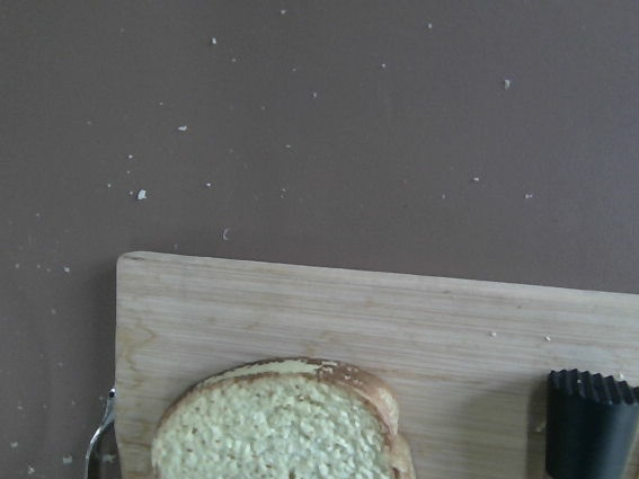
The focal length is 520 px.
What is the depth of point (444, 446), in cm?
20.8
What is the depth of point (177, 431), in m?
0.21
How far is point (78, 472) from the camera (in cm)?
25.8
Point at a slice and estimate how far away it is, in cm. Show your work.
Position in the image: (283, 457)
Edge pixels: (150, 449), (408, 449)
Span in the image = 408 − 150 = 258 px
True span ≈ 10.7 cm
Distance from the camera = focal length × true span ÷ span in the image = 520 × 10.7 ÷ 258 = 21.6 cm
